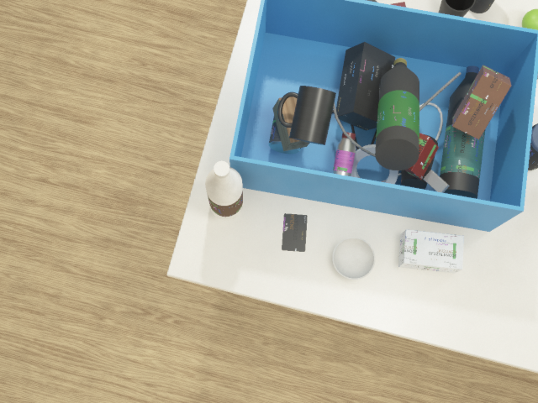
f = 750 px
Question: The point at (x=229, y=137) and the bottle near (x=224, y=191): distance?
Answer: 0.9 feet.

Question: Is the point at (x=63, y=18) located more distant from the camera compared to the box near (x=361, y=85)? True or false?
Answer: True.

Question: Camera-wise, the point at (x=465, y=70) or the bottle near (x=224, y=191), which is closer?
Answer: The bottle near (x=224, y=191).

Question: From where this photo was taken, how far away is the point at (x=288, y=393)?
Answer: 8.2 feet.

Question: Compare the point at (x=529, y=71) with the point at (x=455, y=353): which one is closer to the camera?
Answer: The point at (x=529, y=71).

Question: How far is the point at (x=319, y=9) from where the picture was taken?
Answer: 5.4 feet.

